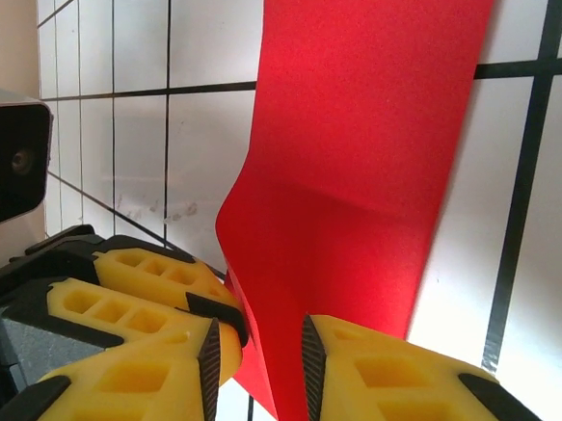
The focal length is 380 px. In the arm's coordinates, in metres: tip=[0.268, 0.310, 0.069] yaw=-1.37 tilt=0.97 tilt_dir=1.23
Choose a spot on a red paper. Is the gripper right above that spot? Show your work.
Red paper: at (372, 42)
Spot straight below the gripper: (393, 292)
Offset right in the image ≈ -0.005 m
Offset up in the image ≈ 0.085 m
Image right, in the arm's axes = (cos(yaw), sin(yaw)) = (cos(-1.37), sin(-1.37)) = (0.199, -0.980)
Image up, in the arm's axes = (-sin(yaw), cos(yaw)) = (0.980, 0.199)
Move = offset right * image right + offset up * image up = -0.005 * (0.199, -0.980) + 0.085 * (0.980, 0.199) = (0.082, 0.022) m
Target = tip + move = (0.268, 0.310) + (0.082, 0.022) = (0.350, 0.332) m
Length of the move = sqrt(0.082^2 + 0.022^2) = 0.085 m
Lined up (within 0.02 m)? 0.085 >= 0.02, so no
